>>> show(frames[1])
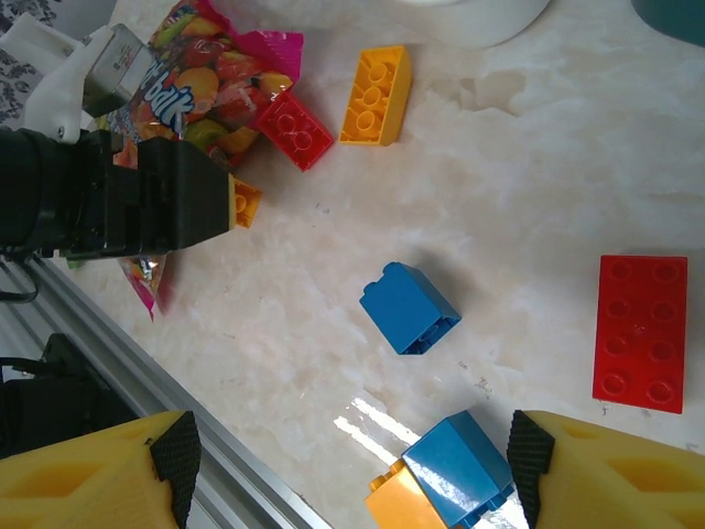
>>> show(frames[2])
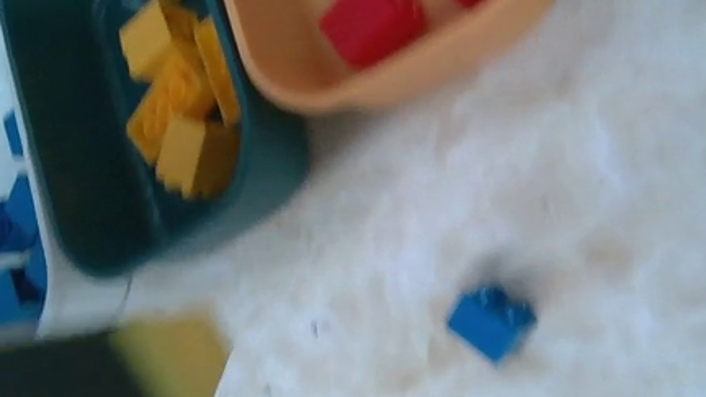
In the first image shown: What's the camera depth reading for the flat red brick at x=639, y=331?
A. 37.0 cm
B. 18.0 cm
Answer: B
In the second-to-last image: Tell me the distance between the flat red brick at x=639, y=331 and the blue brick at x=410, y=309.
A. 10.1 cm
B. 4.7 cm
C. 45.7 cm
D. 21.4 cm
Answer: A
